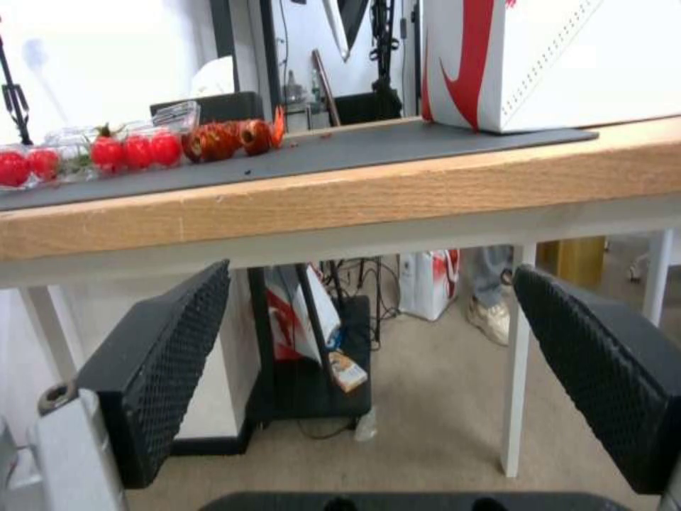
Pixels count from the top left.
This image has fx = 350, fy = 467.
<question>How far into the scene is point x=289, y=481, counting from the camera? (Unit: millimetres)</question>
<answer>1033 mm.</answer>
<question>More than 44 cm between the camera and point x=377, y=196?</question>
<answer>Nope.</answer>
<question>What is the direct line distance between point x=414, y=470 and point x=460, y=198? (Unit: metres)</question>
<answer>0.984 m.</answer>
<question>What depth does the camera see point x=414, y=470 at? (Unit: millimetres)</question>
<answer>1029 mm.</answer>
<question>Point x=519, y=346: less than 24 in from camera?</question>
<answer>Nope.</answer>
